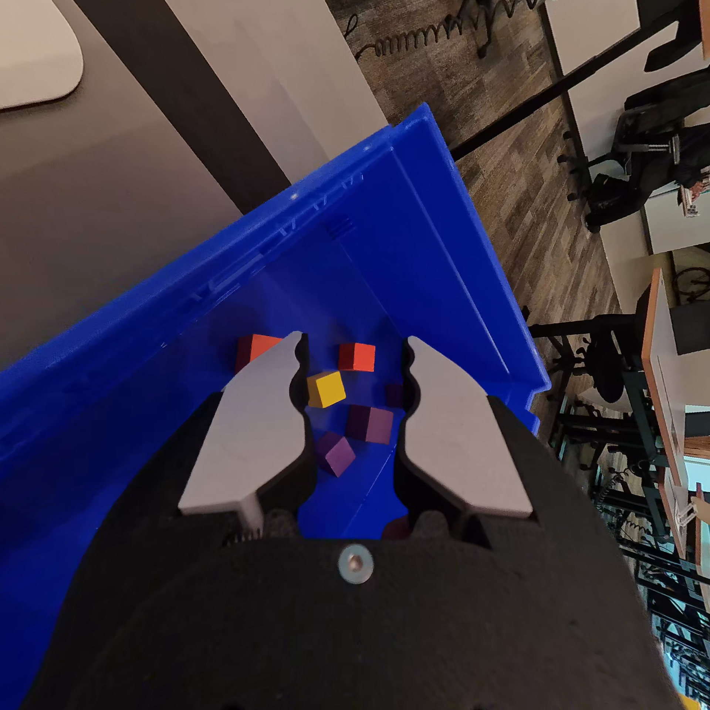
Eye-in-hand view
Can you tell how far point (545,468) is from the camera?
The distance between the lens and point (545,468) is 0.07 metres.

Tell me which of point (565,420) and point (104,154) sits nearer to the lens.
Comparing point (565,420) and point (104,154), the smaller distance from the camera belongs to point (104,154).

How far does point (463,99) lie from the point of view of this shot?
In this image, the depth of point (463,99) is roughly 1.90 metres.

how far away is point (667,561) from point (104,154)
Point (104,154) and point (667,561) sit about 4.87 metres from each other.

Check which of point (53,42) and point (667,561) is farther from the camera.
Between point (53,42) and point (667,561), the more distant from the lens is point (667,561).

